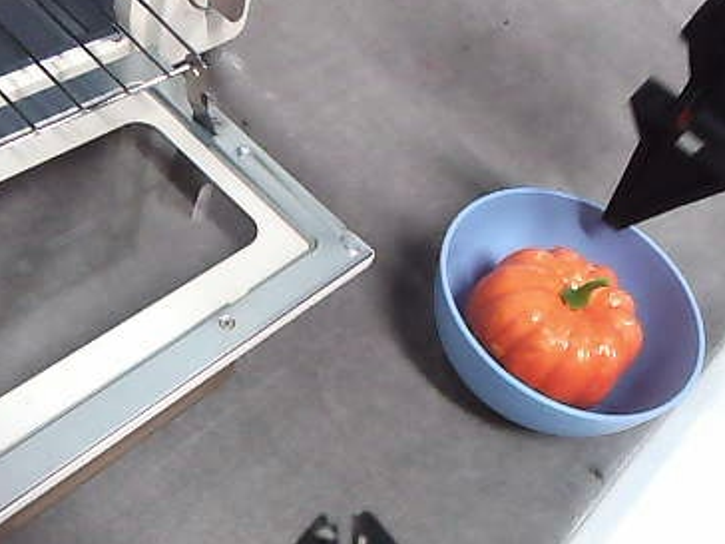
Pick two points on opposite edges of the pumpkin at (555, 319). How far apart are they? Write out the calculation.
True span ≈ 8.3 cm
Endpoints: (487, 273), (627, 367)
Span in the image = √((627 - 487)² + (367 - 273)²) = 169 px
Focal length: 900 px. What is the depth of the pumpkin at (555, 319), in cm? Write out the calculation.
Depth = focal length × true span / span in the image = 900 × 8.3 / 169 = 44.2 cm
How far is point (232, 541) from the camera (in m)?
0.379
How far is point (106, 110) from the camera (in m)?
0.477
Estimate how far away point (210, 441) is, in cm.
40.2
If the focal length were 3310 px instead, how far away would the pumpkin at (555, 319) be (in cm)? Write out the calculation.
Depth = focal length × true span / span in the image = 3310 × 8.3 / 169 = 162.6 cm
